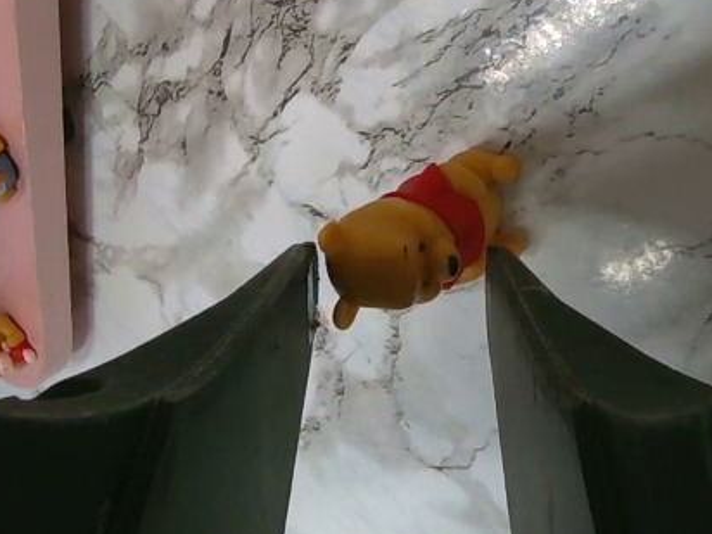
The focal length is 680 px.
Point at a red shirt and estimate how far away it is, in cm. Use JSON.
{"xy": [429, 190], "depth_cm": 15.2}
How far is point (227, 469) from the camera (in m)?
0.081
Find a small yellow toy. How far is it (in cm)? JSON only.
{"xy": [410, 246], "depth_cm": 14.0}
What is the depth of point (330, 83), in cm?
19.0
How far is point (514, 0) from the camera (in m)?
0.149
